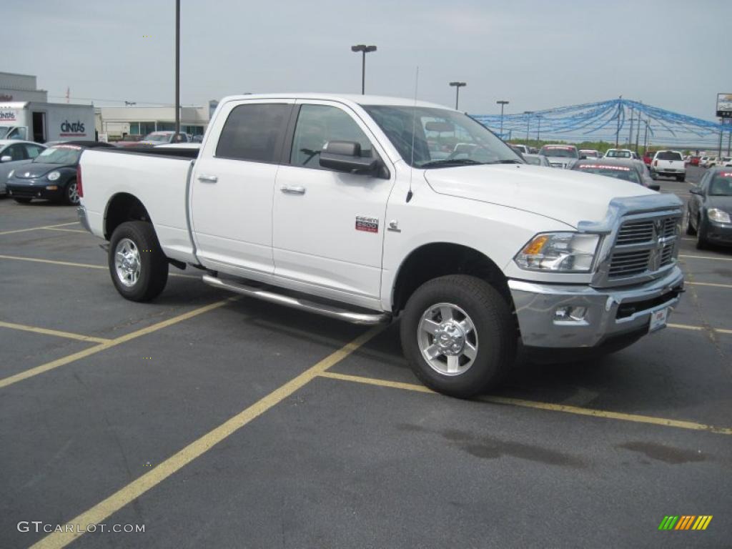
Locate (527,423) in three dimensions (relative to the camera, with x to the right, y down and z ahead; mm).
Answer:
(1061, 977, 4527)

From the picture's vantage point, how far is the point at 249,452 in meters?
4.01

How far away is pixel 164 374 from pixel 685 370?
415cm

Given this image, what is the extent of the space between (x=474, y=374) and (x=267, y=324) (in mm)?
2666

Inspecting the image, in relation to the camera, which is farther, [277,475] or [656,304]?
[656,304]

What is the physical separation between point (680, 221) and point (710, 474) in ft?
6.91

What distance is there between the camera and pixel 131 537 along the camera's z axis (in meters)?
3.16

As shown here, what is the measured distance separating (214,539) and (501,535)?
52.0 inches

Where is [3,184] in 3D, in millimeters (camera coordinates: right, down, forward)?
(-9664, -2409, 18406)

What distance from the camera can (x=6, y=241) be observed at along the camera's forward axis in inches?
456

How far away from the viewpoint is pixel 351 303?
5.42 metres

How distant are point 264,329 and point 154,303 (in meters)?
1.59

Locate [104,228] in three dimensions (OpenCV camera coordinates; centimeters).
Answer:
(-285, -50, 752)

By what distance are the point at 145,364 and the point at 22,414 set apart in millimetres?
1113

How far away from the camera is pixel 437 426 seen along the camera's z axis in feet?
14.5

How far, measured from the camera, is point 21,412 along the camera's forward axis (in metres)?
4.51

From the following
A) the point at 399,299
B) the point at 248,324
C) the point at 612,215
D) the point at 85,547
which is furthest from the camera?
the point at 248,324

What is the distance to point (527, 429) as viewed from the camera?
4.43 meters

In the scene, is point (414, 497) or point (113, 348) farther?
point (113, 348)

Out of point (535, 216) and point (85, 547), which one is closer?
point (85, 547)

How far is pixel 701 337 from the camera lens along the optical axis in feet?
21.7

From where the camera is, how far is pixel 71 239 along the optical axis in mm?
12094

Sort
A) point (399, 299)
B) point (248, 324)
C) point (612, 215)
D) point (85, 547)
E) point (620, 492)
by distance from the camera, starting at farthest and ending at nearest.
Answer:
point (248, 324), point (399, 299), point (612, 215), point (620, 492), point (85, 547)
